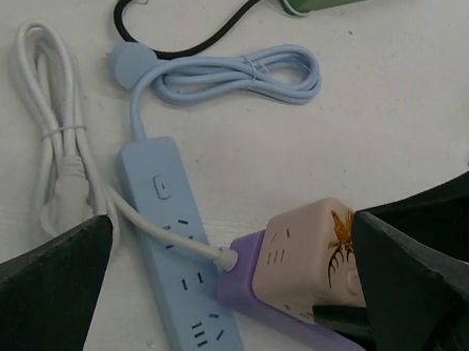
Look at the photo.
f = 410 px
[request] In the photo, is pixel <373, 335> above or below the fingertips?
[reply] In the photo, pixel <373, 335> is below the fingertips.
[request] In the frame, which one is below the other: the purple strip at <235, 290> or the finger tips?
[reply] In the frame, the purple strip at <235, 290> is below the finger tips.
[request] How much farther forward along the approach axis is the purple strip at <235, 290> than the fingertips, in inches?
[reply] 1.1 in along the approach axis.
